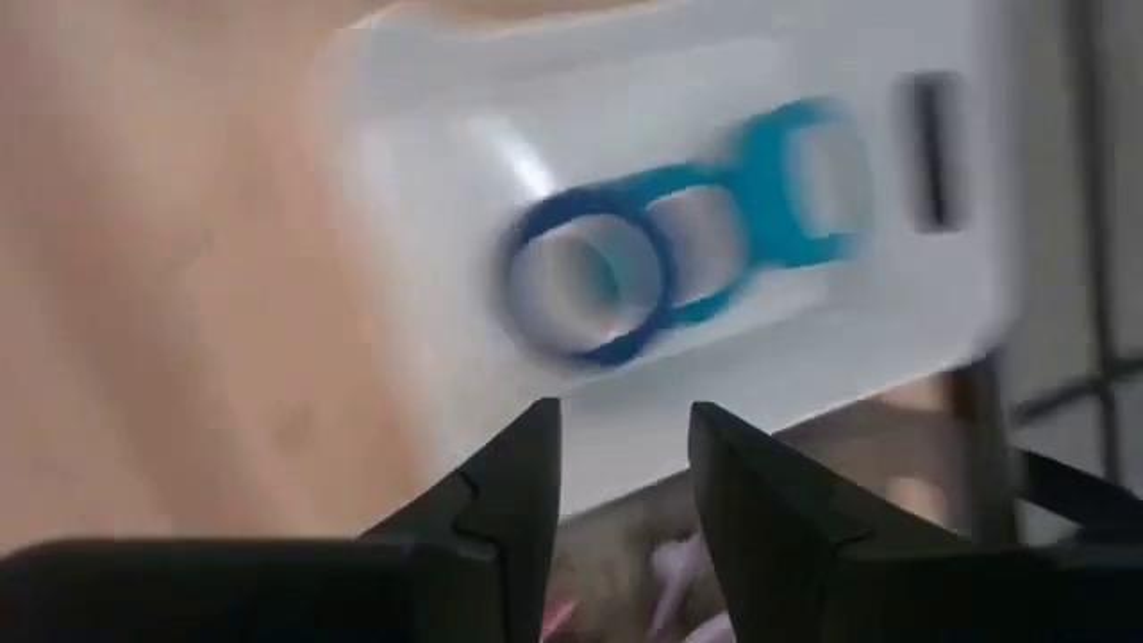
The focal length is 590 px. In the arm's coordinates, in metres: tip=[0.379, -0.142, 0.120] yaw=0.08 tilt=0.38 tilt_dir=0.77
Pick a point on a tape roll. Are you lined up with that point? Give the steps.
Tape roll: at (561, 222)
Where the gripper would land: (504, 335)
Offset right in the image ~ 0.010 m
Offset up in the image ~ 0.041 m
Image right, in the arm's axes = (cos(yaw), sin(yaw)) = (cos(0.08), sin(0.08)) = (0.997, 0.080)
Image up, in the arm's axes = (-sin(yaw), cos(yaw)) = (-0.080, 0.997)
Move = offset right * image right + offset up * image up = 0.010 * (0.997, 0.080) + 0.041 * (-0.080, 0.997) = (0.007, 0.042) m
Target = tip + move = (0.379, -0.142) + (0.007, 0.042) = (0.386, -0.100) m
Distance to move = sqrt(0.007**2 + 0.042**2) = 0.043 m
Lined up (within 0.02 m)? 0.043 >= 0.02, so no
